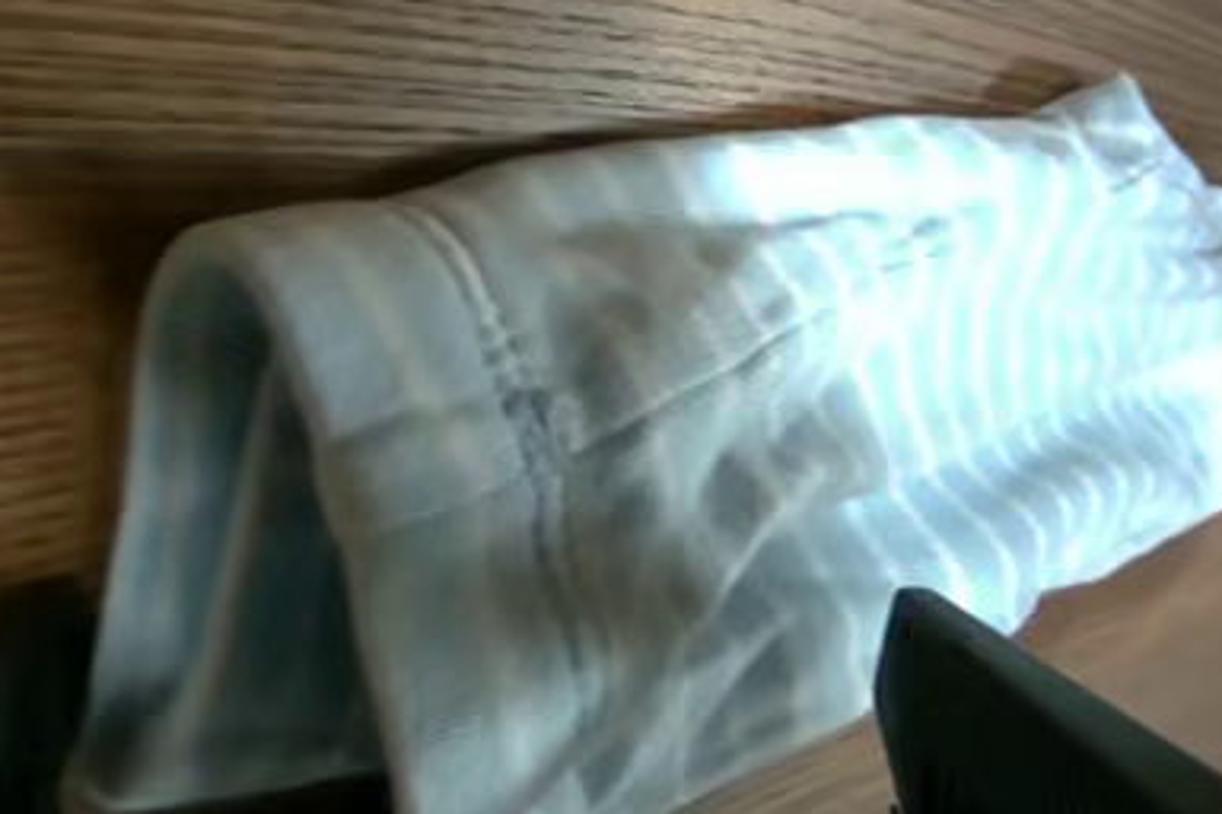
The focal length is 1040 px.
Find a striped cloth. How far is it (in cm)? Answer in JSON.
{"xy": [603, 402], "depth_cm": 10.8}
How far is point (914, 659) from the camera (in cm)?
8.9
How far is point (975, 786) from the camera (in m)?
0.079
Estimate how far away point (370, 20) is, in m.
0.102
